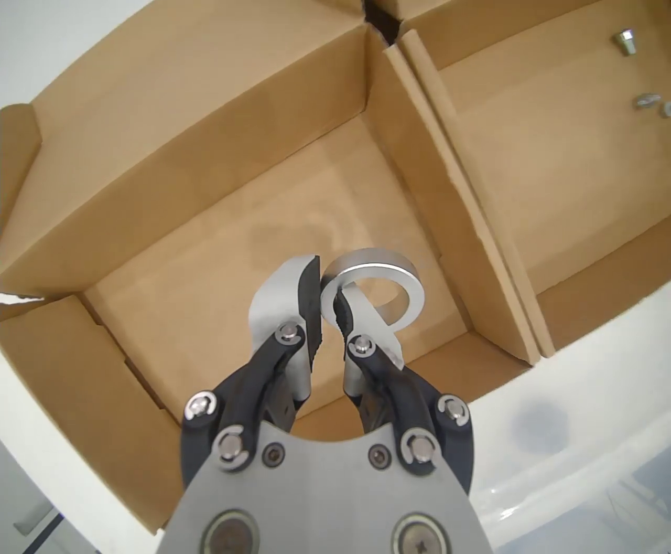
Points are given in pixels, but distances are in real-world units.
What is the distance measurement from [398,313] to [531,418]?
0.222 m

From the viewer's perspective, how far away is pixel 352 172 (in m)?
0.197

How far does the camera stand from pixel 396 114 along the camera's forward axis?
0.496 feet

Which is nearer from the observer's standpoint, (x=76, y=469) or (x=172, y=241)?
(x=172, y=241)

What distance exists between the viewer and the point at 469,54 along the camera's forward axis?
0.581 feet

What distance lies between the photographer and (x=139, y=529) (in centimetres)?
26.7

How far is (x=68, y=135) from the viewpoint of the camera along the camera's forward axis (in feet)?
0.701

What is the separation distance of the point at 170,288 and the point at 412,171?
8.54 inches

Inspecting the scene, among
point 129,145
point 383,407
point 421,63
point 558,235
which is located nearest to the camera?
point 383,407

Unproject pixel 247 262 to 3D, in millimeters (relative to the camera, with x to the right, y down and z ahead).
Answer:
(-66, -15, 210)

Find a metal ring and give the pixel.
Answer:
(414, 286)

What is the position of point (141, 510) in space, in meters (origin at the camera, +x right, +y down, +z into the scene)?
(-0.147, 0.183, 0.181)

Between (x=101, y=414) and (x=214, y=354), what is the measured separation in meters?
0.096

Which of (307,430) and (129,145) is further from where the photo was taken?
(307,430)

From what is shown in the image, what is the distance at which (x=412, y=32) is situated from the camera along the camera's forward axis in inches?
4.83

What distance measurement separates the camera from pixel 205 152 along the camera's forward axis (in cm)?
15.5

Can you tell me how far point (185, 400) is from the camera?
231 millimetres

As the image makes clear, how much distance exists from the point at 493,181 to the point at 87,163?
0.301 meters
